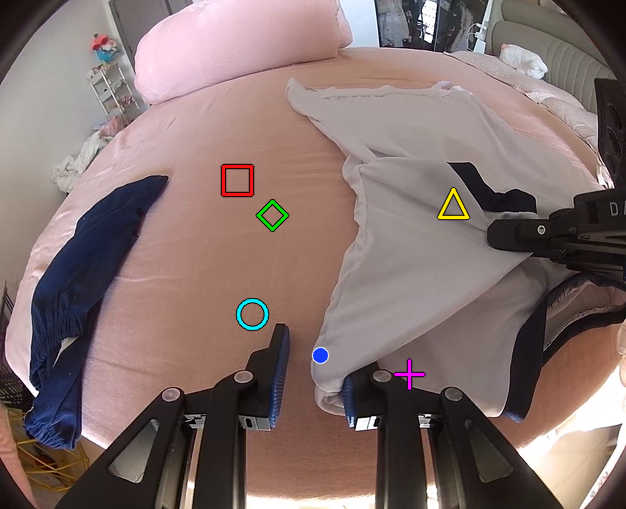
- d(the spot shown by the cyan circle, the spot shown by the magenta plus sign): 9.3cm
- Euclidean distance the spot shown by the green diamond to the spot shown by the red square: 7.2cm
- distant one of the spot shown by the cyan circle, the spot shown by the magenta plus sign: The spot shown by the cyan circle
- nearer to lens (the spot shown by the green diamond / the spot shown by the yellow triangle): The spot shown by the yellow triangle
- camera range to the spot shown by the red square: 21.8cm
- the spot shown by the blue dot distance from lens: 10.3cm
